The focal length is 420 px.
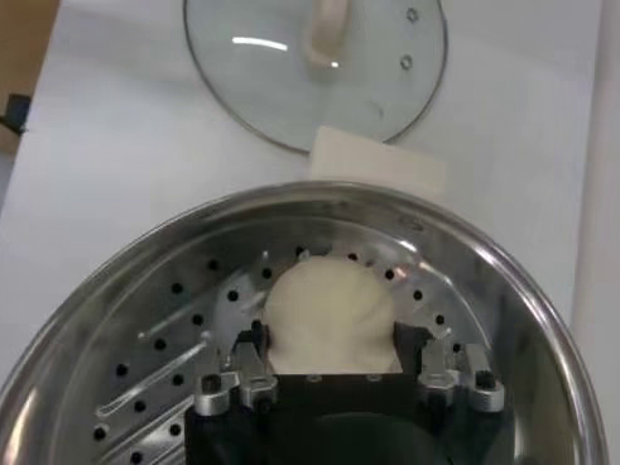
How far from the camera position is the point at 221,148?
0.416 meters

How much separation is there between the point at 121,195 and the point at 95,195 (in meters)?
0.023

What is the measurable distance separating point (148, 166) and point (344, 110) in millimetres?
203

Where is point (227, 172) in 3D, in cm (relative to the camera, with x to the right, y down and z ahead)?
(-8.1, -5.9, 41.4)

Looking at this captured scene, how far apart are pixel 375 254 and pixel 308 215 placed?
0.169 ft

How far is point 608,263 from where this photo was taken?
0.462 meters

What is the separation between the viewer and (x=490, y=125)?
46.9 cm

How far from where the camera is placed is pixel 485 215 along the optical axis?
454mm

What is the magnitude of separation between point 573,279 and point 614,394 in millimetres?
129

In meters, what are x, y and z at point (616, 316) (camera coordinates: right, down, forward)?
(0.342, 0.094, 0.456)

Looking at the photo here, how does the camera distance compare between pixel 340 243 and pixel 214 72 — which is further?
pixel 214 72

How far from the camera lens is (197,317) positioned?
0.247 metres

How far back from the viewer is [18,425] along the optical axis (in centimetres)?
16.7

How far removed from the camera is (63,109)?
39.5 centimetres

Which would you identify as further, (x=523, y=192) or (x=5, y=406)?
(x=523, y=192)

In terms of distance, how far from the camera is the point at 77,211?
387 millimetres

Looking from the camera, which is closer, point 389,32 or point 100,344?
point 100,344
